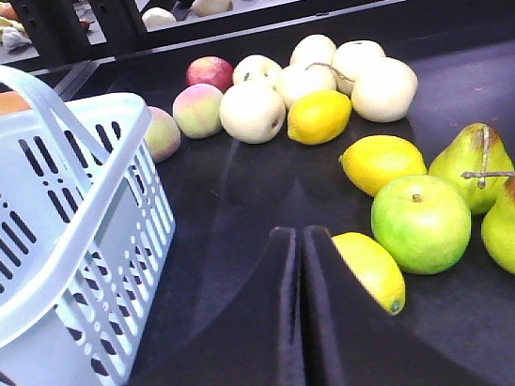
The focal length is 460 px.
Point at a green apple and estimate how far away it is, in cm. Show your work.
Pixel: (420, 212)
Edges: (371, 224), (470, 224)
Size in the image = 470 − 371 = 99 px
Physical size ≈ 7.7 cm
Distance from the camera = focal length × physical size ÷ size in the image = 460 × 7.7 ÷ 99 = 35.8 cm
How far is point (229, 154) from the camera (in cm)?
61.6
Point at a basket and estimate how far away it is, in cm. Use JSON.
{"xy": [85, 222], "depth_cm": 30.1}
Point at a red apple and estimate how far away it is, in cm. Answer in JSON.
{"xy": [213, 70], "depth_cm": 70.6}
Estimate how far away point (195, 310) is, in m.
0.416
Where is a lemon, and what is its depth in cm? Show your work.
Pixel: (371, 264)
Edges: (347, 232), (403, 304)
Size in the image = √((403 − 347)² + (304 − 232)²) = 91 px
Physical size ≈ 7.0 cm
Distance from the camera = focal length × physical size ÷ size in the image = 460 × 7.0 ÷ 91 = 35.4 cm
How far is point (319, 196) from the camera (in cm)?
50.8
